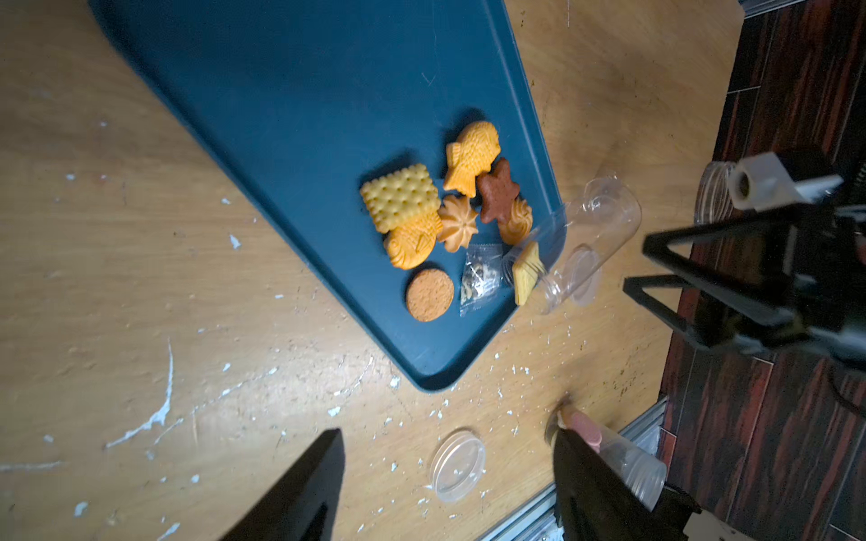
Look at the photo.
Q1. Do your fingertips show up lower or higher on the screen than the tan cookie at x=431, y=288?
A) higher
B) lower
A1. B

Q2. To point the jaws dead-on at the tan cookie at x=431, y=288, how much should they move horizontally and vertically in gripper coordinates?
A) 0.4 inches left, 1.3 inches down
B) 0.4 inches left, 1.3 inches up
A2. A

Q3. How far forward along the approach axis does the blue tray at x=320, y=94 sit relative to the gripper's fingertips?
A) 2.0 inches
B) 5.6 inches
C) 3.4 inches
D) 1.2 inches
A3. B

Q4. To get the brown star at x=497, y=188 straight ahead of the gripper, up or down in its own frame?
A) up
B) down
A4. A

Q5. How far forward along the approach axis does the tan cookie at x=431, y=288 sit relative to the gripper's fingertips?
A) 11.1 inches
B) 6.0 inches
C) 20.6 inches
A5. B

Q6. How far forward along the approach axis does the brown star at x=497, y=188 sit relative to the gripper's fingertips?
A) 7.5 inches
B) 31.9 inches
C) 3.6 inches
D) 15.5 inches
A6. A

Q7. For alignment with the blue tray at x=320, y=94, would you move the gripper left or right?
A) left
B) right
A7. A

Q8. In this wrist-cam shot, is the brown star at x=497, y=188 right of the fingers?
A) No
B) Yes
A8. B

